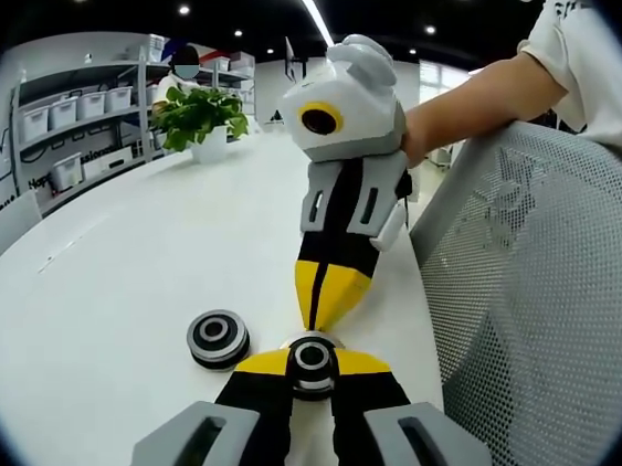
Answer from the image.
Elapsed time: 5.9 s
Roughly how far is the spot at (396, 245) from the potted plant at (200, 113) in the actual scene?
73.5 cm.
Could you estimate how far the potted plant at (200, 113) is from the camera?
64.4 cm.
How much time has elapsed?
5.9 s
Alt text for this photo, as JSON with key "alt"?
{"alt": "Two grippers meet at a small round part on a white table, with a similar part beside them."}
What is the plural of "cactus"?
Cacti or cactuses
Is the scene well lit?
Yes, the table and grippers are brightly lit, though the ceiling is dark.
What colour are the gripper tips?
Yellow and black
